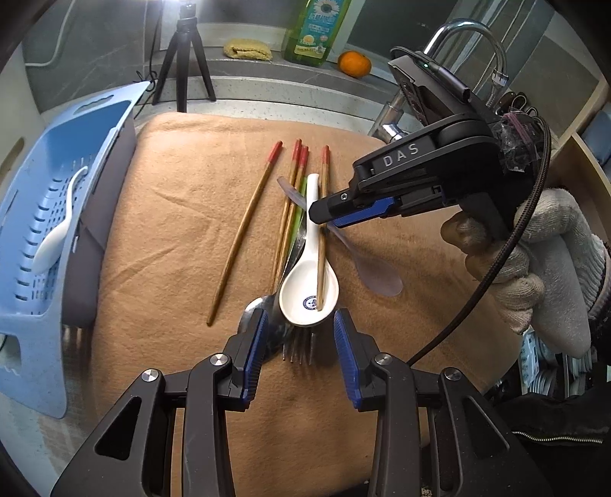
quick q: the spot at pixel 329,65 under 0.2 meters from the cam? No.
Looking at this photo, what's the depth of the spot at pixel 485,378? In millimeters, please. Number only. 182
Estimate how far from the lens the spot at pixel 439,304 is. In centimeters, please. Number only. 20.9
